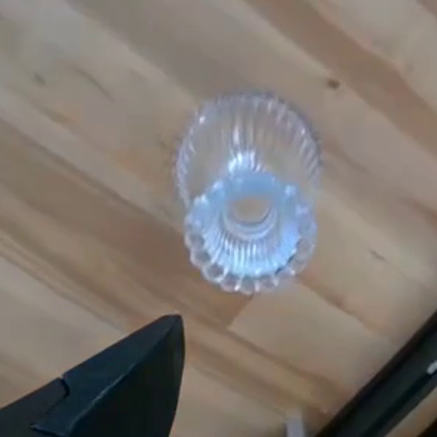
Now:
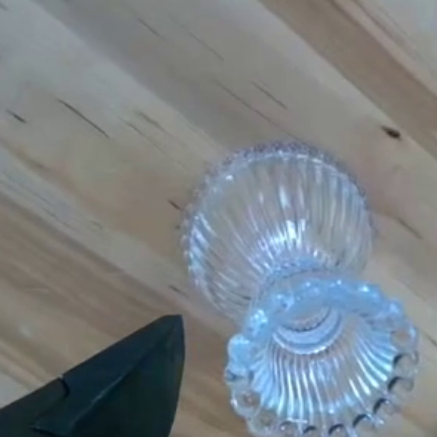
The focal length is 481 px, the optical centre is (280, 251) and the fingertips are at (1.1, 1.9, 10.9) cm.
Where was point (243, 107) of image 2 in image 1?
[214, 65]
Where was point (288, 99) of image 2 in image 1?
[249, 58]
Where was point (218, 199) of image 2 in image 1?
[195, 136]
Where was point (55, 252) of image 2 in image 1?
[73, 185]
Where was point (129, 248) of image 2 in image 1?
[129, 180]
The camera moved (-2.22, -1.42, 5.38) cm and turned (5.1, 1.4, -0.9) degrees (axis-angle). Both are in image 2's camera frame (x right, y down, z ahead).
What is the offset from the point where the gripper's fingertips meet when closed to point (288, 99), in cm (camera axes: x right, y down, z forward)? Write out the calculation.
Same point in image 1: (249, 58)
Lens distortion: small
With the camera's turn undone = (249, 58) rotated by (-5.1, -1.4, 0.9) degrees = (241, 105)
Shift in x = 241 - 288 = -47 px
Pixels from centre = 241 - 280 = -39 px
Depth = (focal length × move right - pixels from centre × move ahead) / shift = (481 × (-2.22) - (-39) × 5.38) / (-47) = (-1067.82 - (-209.82)) / (-47) = -858 / (-47) = 18.3 cm
Right of the camera = (x - centre x) × depth / focal length = (288 - 280) × 18.3 / 481 = 0.3 cm
Down from the camera = (y - centre y) × depth / focal length = (99 - 251) × 18.3 / 481 = -5.8 cm
Offset = (right, down, depth) - fingertips = (0.3, -5.8, 18.3) - (1.1, 1.9, 10.9) = (-0.8, -7.7, 7.4) cm
Between the fingers? no
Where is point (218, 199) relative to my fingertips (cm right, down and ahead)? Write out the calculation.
Same point in image 1: (195, 136)
Lens distortion: small
With the camera's turn undone = (195, 136) rotated by (-5.1, -1.4, 0.9) degrees = (186, 179)
Shift in x = 186 - 218 = -32 px
Pixels from centre = 186 - 280 = -94 px
Depth = (focal length × move right - pixels from centre × move ahead) / shift = (481 × (-2.22) - (-94) × 5.38) / (-32) = (-1067.82 - (-505.72)) / (-32) = -562.1 / (-32) = 17.6 cm
Right of the camera = (x - centre x) × depth / focal length = (218 - 280) × 17.6 / 481 = -2.3 cm
Down from the camera = (y - centre y) × depth / focal length = (199 - 251) × 17.6 / 481 = -1.9 cm
Offset = (right, down, depth) - fingertips = (-2.3, -1.9, 17.6) - (1.1, 1.9, 10.9) = (-3.4, -3.8, 6.7) cm
Between the fingers? no
